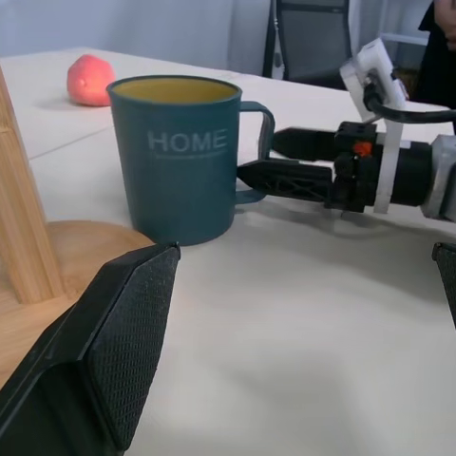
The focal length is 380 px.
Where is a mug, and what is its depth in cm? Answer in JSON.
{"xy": [175, 123], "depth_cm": 20.3}
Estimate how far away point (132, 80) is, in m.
0.233
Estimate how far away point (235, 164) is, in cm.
25.2
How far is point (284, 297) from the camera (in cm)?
22.5
